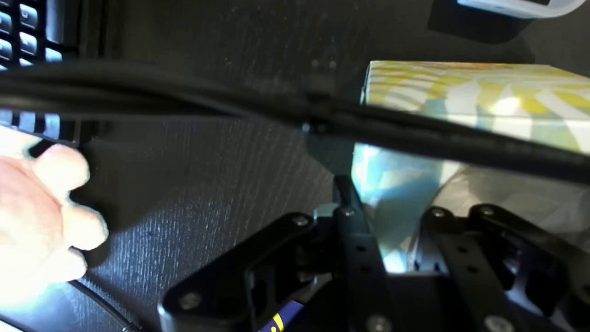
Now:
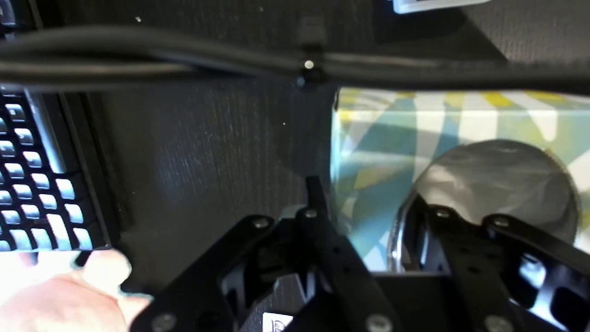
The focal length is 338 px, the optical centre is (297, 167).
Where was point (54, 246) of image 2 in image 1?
[14, 123]
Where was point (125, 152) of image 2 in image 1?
[130, 50]
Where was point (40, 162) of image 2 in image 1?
[35, 22]
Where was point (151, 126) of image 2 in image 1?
[170, 31]
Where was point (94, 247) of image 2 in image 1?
[60, 138]
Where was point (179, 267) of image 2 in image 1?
[141, 193]
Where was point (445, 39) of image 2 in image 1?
[493, 47]
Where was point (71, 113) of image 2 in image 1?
out of view
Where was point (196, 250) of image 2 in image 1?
[167, 180]
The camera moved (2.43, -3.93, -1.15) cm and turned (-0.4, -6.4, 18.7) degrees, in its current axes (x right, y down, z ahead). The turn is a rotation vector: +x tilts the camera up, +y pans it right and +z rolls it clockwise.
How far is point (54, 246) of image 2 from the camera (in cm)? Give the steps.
Match in image 1: (14, 123)
Lens distortion: small
Without the rotation = (14, 123) rotated by (0.4, 6.4, -18.7) degrees = (73, 204)
Parallax in y = 204 - 246 = -42 px
Pixels from centre = 204 - 167 = 37 px
Depth = (focal length · move down - pixels from centre · move ahead) / parallax = (338 · (-3.93) - 37 · (-1.15)) / (-42) = (-1328.34 - (-42.55)) / (-42) = -1285.79 / (-42) = 30.6 cm
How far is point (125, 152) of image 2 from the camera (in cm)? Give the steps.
Match in image 1: (130, 50)
Lens distortion: small
Without the rotation = (130, 50) rotated by (0.4, 6.4, -18.7) degrees = (147, 104)
Parallax in y = 104 - 152 = -48 px
Pixels from centre = 104 - 167 = -63 px
Depth = (focal length · move down - pixels from centre · move ahead) / parallax = (338 · (-3.93) - (-63) · (-1.15)) / (-48) = (-1328.34 - 72.45) / (-48) = -1400.79 / (-48) = 29.2 cm
